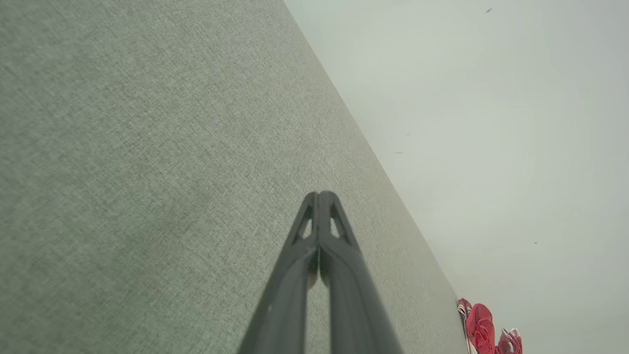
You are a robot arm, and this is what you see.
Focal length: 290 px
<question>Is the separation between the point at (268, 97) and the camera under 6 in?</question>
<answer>no</answer>
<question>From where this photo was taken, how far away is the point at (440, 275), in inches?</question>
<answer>21.2 in</answer>
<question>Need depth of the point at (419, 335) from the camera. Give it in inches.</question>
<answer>13.0 in</answer>
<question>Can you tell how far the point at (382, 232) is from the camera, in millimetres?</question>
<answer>344 mm</answer>
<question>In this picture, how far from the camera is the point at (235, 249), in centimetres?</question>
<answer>16.7 cm</answer>
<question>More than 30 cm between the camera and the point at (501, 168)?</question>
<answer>yes</answer>
